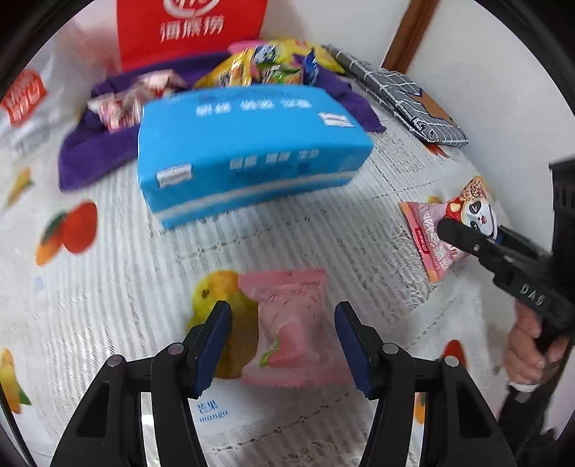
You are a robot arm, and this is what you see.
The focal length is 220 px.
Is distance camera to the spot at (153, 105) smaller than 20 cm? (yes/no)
Yes
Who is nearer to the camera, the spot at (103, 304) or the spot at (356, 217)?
Pretty sure it's the spot at (103, 304).
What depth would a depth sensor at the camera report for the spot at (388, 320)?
I'd say 13.4 cm.
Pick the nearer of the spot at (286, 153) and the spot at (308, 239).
The spot at (286, 153) is closest.
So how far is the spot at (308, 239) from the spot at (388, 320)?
8.1 cm or so.
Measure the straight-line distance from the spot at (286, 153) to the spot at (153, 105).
That's roughly 10.4 cm.
